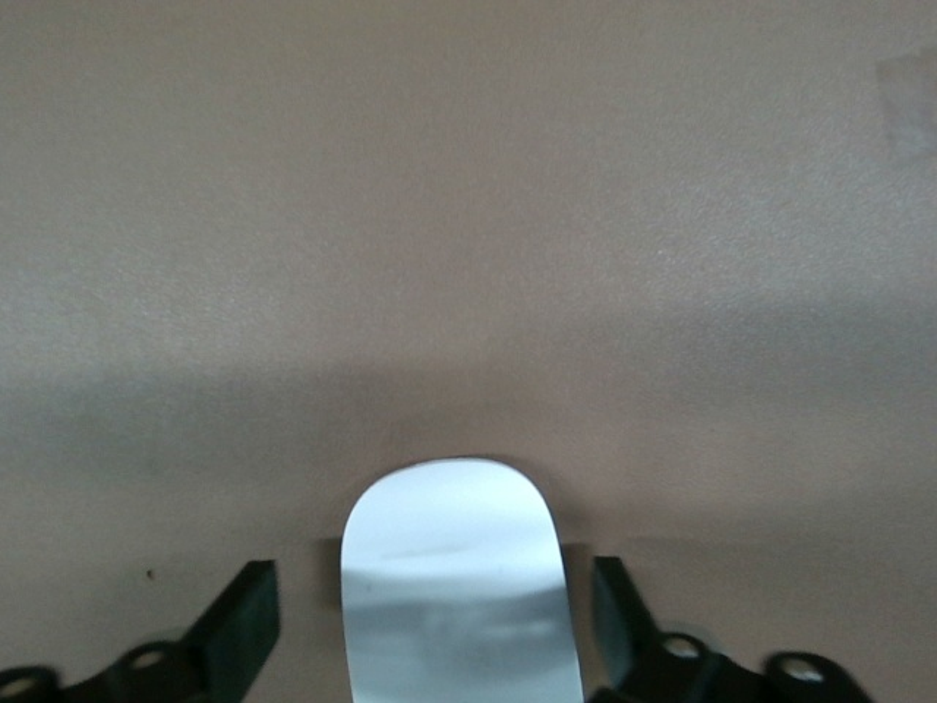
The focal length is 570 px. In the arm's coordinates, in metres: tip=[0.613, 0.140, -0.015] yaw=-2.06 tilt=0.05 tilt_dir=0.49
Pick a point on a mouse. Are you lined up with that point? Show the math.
Mouse: at (457, 588)
Spot straight below the gripper: (437, 572)
Offset right in the picture ≈ 0.006 m
Offset up in the picture ≈ 0.001 m
Picture right, in the arm's axes = (cos(yaw), sin(yaw)) = (cos(-2.06), sin(-2.06)) = (-0.470, -0.883)
Picture up, in the arm's axes = (-sin(yaw), cos(yaw)) = (0.883, -0.470)
Move = offset right × picture right + offset up × picture up = 0.006 × (-0.470, -0.883) + 0.001 × (0.883, -0.470) = (-0.002, -0.006) m
Target = tip + move = (0.613, 0.140) + (-0.002, -0.006) = (0.611, 0.134) m
Length of the move = √((-0.002)² + (-0.006)²) = 0.006 m
Lined up (within 0.02 m)? 0.006 < 0.02, so yes
